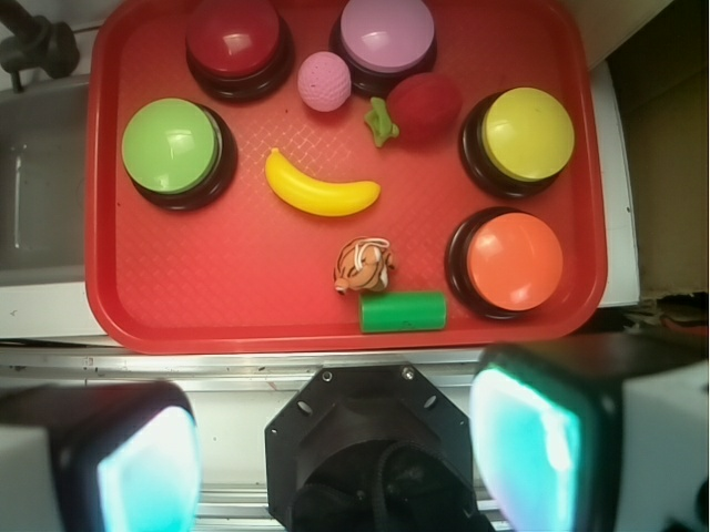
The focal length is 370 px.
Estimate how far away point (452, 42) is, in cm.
29.5
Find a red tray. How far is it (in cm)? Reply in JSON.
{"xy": [222, 287], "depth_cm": 28.8}
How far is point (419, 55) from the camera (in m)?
0.261
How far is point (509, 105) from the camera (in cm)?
26.2
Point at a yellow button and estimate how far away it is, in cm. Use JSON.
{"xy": [527, 135], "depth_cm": 26.2}
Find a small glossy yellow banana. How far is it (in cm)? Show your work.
Pixel: (322, 186)
Endpoints: (265, 172), (368, 207)
Size in pixels = √((368 - 265)² + (207 - 172)²) = 109 px
Physical size ≈ 8.2 cm
Depth = focal length · physical size / size in pixels = 370 · 8.2 / 109 = 27.8 cm
